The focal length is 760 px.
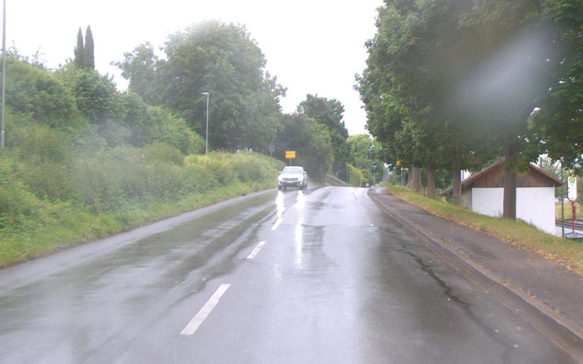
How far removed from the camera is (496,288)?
9979mm

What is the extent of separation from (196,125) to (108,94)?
27.0 m

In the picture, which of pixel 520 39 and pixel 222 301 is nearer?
pixel 222 301

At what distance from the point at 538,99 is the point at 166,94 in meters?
61.0

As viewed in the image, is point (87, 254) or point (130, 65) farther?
point (130, 65)

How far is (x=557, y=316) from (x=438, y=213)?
17877 mm

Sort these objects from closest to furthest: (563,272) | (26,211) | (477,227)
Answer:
(563,272) → (26,211) → (477,227)

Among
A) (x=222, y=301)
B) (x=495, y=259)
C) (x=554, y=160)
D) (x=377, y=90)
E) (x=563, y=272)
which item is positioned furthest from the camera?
(x=377, y=90)

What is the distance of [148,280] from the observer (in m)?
10.5

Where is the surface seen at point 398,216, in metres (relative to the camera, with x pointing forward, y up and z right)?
(24.92, -1.08, 3.54)

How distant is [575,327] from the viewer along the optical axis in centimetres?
705

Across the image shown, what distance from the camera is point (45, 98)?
37945 mm

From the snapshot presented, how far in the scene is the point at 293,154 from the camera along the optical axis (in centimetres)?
7311

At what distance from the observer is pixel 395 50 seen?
2195 cm

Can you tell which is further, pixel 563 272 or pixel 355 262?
pixel 355 262

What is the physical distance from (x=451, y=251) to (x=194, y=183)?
19692 mm

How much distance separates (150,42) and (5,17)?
55.8 metres

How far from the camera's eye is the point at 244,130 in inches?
2877

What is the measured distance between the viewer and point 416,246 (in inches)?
611

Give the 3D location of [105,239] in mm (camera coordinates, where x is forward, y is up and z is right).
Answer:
(16269, -1145, -3907)

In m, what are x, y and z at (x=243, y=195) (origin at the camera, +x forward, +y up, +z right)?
(40.88, -0.68, -2.56)

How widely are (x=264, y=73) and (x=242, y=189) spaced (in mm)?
37184

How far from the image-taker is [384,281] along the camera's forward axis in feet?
34.4
